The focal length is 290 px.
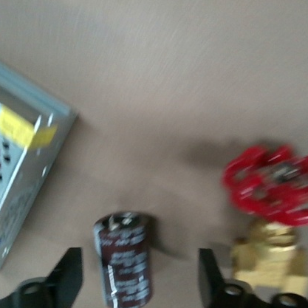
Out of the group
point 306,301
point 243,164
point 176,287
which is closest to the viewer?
point 306,301

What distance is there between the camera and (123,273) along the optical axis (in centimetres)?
14.8

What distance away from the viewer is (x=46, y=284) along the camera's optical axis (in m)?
0.117

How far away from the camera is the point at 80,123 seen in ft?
0.541

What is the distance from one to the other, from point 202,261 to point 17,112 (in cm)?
11.4

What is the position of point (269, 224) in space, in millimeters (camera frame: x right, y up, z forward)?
(54, -33, 132)

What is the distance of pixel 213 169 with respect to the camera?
6.12 inches

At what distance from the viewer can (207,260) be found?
0.458ft

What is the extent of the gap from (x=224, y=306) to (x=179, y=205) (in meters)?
0.069

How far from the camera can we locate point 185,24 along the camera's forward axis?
0.474 feet

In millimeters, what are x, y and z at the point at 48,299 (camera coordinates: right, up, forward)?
(-40, -56, 107)

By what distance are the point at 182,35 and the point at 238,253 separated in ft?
0.375

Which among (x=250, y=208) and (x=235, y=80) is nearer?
(x=250, y=208)

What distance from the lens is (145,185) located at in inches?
6.48

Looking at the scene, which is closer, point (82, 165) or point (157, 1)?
point (157, 1)

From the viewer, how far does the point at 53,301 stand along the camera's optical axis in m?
0.117

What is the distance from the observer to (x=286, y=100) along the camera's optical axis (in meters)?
0.142

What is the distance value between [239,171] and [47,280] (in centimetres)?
9.6

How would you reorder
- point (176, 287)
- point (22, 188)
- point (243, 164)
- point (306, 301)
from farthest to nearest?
point (176, 287) → point (22, 188) → point (243, 164) → point (306, 301)

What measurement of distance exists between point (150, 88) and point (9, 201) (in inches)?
3.66

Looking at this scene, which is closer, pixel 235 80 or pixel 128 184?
pixel 235 80

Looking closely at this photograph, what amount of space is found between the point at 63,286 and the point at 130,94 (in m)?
0.100

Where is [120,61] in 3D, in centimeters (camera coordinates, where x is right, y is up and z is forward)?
(-1.8, 4.9, 15.4)
